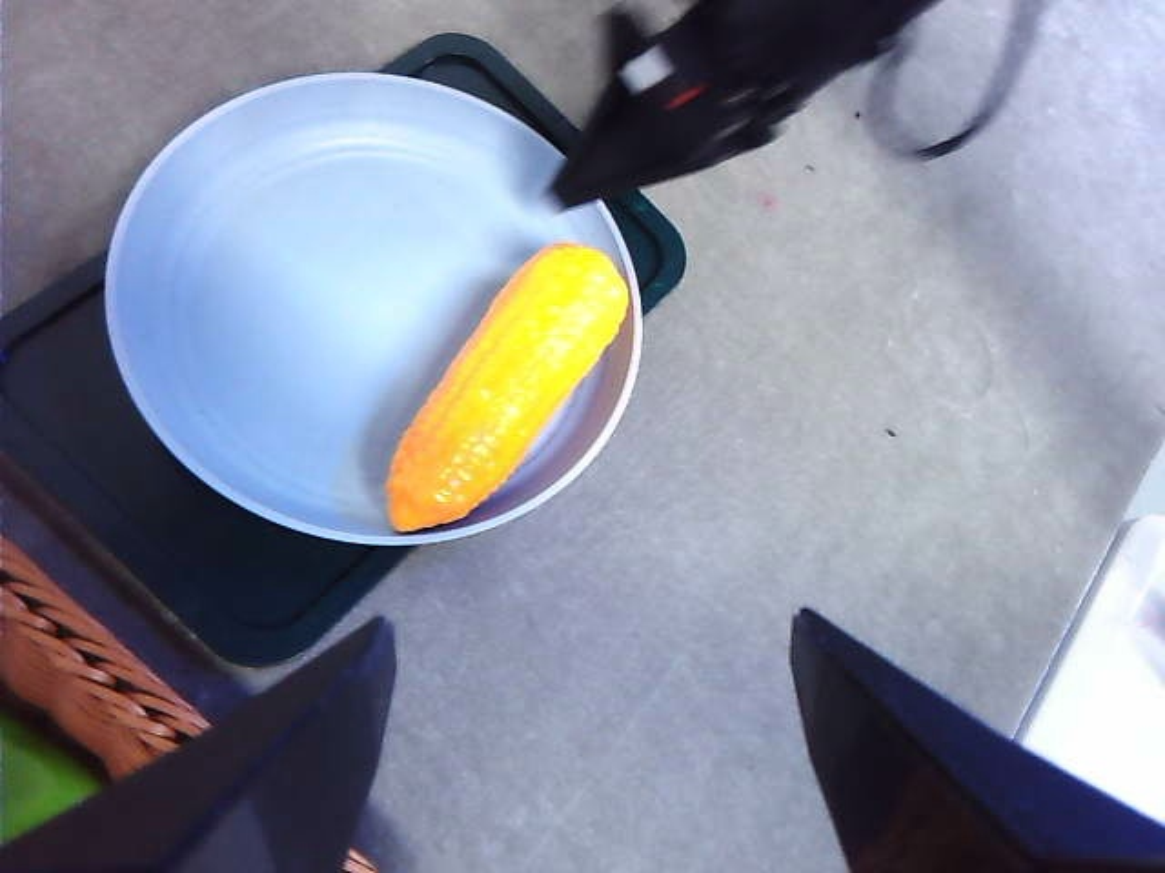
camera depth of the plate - 347mm
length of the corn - 136mm
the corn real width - 44mm
